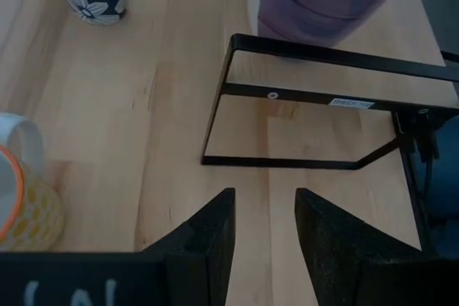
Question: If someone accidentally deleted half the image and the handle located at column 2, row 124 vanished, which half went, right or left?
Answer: left

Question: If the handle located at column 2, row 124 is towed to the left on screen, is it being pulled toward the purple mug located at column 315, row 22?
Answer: no

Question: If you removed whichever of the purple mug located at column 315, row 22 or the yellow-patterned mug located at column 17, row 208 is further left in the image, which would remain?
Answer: the purple mug

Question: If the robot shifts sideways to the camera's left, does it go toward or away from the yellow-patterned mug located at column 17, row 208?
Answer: toward

